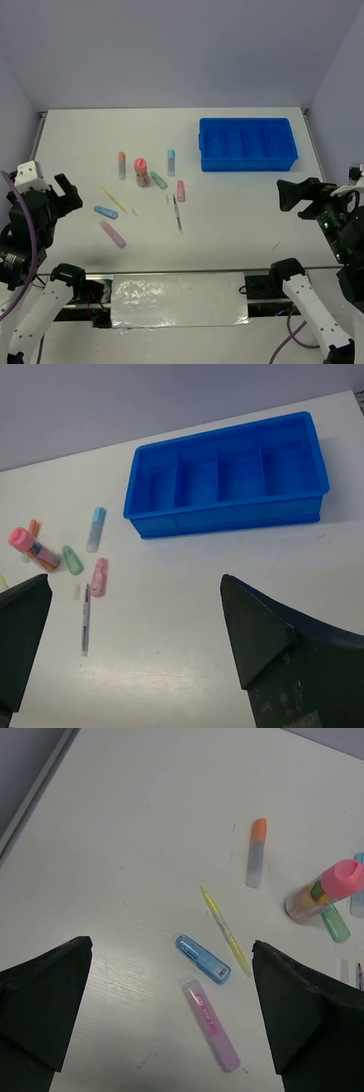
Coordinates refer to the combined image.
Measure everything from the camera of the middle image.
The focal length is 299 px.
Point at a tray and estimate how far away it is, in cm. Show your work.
Pixel: (230, 512)
Opposite edges: (125, 503), (324, 463)
Apparent size = √((324 − 125)² + (503 − 463)²) = 203 px
Real size ≈ 34.7 cm
Distance from the camera = focal length × real size / apparent size = 299 × 34.7 / 203 = 51.1 cm
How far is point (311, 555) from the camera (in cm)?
48.6
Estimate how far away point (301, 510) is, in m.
0.491
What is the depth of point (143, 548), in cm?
61.4
